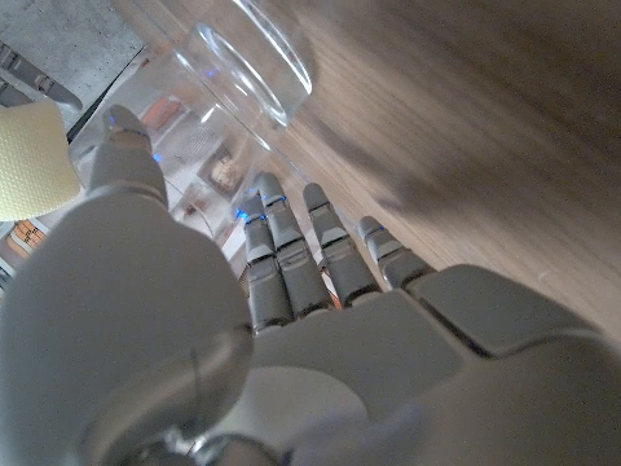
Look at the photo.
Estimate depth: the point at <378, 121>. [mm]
145 millimeters, roughly.
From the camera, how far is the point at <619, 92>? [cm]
Roughly 7.1 centimeters from the viewpoint.
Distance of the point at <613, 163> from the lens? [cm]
It's about 8.2 centimeters away.
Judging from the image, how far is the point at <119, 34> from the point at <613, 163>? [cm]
approx 101.2 centimeters
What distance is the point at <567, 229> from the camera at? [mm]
Roughly 107 millimeters from the viewpoint.
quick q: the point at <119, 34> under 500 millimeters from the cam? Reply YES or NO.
NO.
